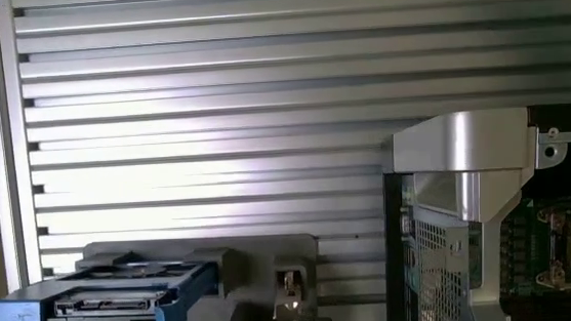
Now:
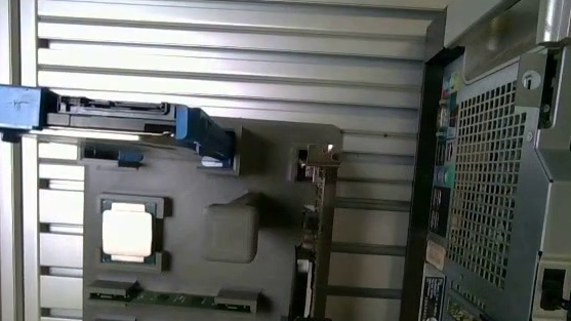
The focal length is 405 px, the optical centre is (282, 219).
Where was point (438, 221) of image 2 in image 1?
[411, 317]
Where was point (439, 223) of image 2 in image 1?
[412, 319]
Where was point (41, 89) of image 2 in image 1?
[40, 298]
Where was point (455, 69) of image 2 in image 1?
[410, 184]
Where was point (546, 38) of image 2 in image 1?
[464, 218]
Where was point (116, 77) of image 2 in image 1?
[105, 211]
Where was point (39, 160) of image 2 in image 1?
hidden
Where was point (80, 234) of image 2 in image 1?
out of view
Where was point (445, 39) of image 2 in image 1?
[395, 165]
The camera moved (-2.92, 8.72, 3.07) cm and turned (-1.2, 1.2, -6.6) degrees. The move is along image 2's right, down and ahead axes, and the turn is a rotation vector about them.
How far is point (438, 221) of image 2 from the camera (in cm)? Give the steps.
Match in image 1: (411, 317)
Lens distortion: small
Corrected for the turn = (411, 317) rotated by (1.2, -1.2, 6.6) degrees = (390, 321)
Parallax in y = 321 - 221 = 100 px
Pixels from centre = 321 - 219 = 102 px
Depth = (focal length * move down - pixels from centre * move ahead) / parallax = (405 * 8.72 - 102 * 3.07) / 100 = (3531.6 - 313.14) / 100 = 3218.46 / 100 = 32.2 cm
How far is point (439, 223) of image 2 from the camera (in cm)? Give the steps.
Match in image 1: (412, 319)
Lens distortion: small
Corrected for the turn = (412, 319) rotated by (1.2, -1.2, 6.6) degrees = (390, 323)
Parallax in y = 323 - 223 = 100 px
Pixels from centre = 323 - 219 = 104 px
Depth = (focal length * move down - pixels from centre * move ahead) / parallax = (405 * 8.72 - 104 * 3.07) / 100 = (3531.6 - 319.28) / 100 = 3212.32 / 100 = 32.1 cm
